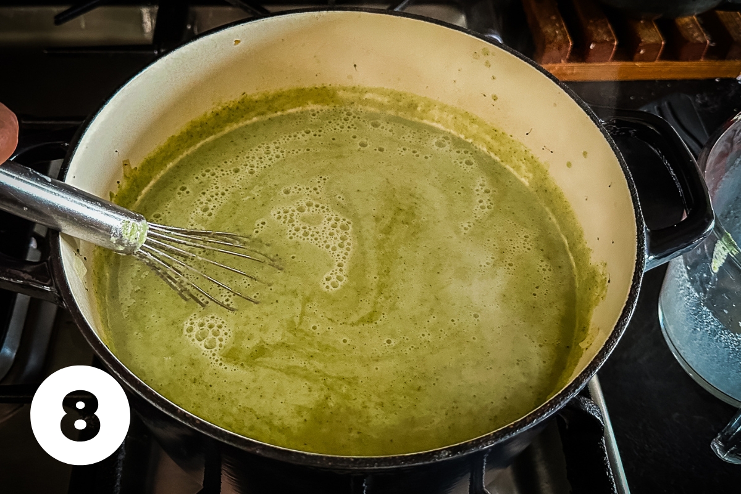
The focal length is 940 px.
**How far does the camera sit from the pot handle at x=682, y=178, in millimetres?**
496

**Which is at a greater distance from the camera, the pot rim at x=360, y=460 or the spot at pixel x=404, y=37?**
spot at pixel x=404, y=37

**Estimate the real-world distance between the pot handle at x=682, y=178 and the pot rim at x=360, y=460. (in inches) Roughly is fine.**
9

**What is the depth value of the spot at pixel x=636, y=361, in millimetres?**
575

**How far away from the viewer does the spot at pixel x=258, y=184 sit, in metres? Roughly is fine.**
0.60

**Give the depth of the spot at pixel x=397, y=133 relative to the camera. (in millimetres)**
642

